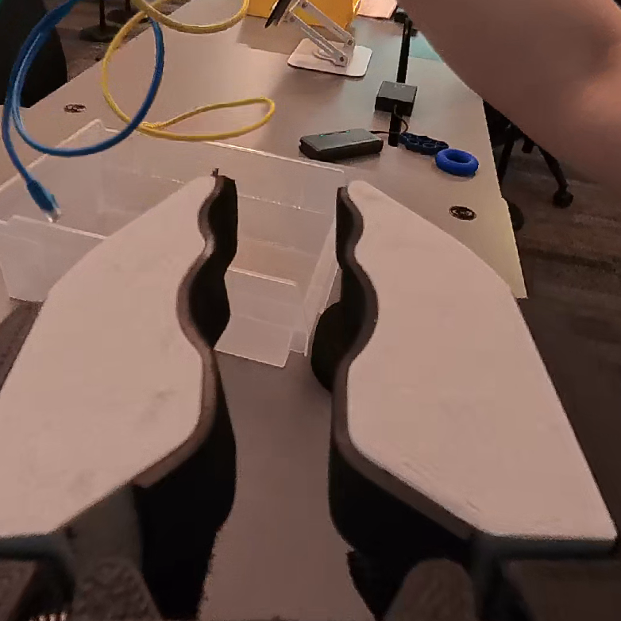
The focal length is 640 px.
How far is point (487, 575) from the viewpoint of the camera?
6.7cm

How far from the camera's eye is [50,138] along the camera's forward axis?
0.861 m

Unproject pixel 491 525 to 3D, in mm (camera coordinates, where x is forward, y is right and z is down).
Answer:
(68, 18, 21)

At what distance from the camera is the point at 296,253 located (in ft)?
2.339

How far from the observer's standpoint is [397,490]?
0.234 ft

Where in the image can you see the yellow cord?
(105, 60)

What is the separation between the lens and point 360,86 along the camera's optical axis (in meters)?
1.248

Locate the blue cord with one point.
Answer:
(19,78)

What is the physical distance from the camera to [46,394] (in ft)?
0.262

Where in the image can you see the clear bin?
(278, 259)

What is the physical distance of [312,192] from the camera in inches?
26.56

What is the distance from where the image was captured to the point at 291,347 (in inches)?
22.64
